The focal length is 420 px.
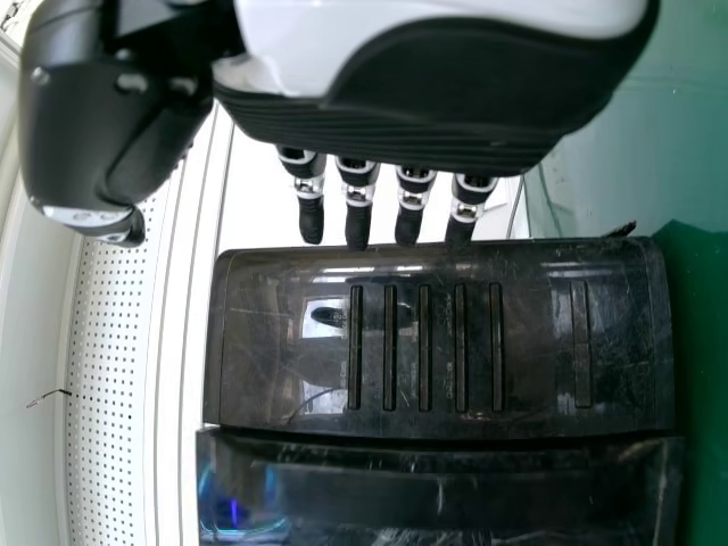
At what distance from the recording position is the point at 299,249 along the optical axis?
0.771ft

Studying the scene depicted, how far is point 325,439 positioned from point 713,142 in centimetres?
25.0

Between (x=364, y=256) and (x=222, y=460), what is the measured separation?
12.6 centimetres

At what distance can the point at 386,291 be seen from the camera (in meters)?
0.218

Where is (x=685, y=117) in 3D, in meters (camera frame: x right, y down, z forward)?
(0.170, -0.072, 0.187)

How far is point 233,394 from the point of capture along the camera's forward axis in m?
0.211

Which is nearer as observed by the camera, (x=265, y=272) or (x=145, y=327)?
(x=265, y=272)

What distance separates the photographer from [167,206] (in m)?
0.870

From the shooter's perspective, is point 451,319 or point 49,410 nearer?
point 451,319

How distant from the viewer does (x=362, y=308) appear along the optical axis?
21.7cm

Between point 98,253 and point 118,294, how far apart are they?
0.440 ft

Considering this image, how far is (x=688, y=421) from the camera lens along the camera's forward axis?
6.73 inches

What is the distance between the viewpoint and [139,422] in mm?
724

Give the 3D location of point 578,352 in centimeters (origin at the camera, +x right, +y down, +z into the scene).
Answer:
(10.0, 5.4, 19.3)

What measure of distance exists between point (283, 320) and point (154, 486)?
2.505ft

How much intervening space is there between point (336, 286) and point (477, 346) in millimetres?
81

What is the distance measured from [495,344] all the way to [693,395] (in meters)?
0.115

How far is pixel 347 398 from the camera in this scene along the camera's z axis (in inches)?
8.01

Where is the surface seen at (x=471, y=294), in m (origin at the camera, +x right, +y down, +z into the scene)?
(0.047, 0.025, 0.211)

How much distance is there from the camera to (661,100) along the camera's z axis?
0.695 ft

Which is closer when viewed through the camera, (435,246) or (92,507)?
(435,246)
